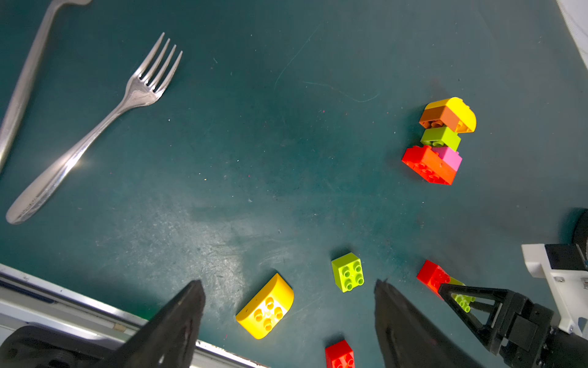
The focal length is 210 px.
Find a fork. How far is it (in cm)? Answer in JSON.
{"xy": [144, 92], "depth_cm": 18.8}
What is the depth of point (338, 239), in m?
0.263
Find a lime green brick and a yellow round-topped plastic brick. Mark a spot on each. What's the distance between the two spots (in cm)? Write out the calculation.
Lime green brick: at (348, 271), depth ≈ 24.6 cm
Yellow round-topped plastic brick: at (268, 307), depth ≈ 22.0 cm
Difference in the image plane ≈ 9.6 cm
Depth difference = 24.6 - 22.0 = 2.6 cm
Straight-line distance = √(difference in the image plane² + depth difference²) = √(9.6² + 2.6²) = 9.9 cm
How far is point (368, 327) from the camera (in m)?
0.287
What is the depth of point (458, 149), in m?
0.315
